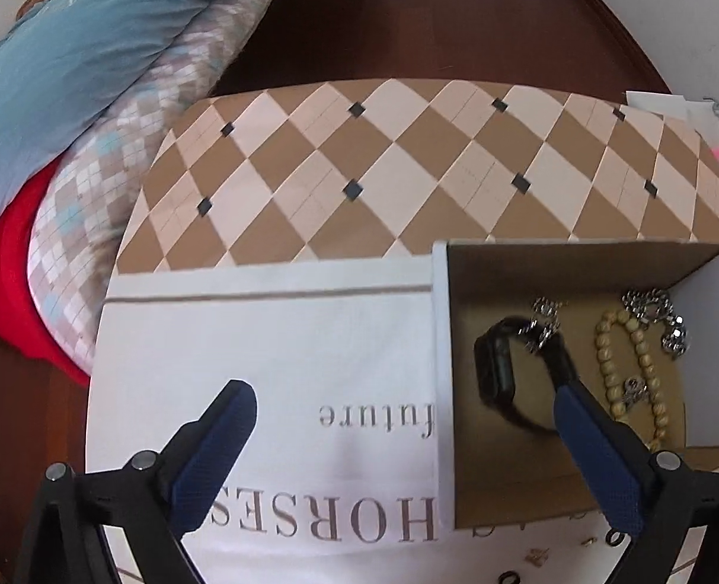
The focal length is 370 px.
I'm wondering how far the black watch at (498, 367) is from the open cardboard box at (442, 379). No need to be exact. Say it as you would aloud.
Forty-nine millimetres

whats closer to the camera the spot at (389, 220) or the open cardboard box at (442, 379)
The open cardboard box at (442, 379)

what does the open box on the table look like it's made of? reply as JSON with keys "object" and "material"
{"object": "open box", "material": "cardboard"}

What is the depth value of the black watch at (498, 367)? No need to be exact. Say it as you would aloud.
One hundred sixty-five millimetres

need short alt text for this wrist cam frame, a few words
Gripper over table with box of accessories

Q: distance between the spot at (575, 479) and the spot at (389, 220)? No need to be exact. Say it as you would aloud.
One hundred ninety-eight millimetres

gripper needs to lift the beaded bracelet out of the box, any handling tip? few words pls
pinch gently, don't tug the string

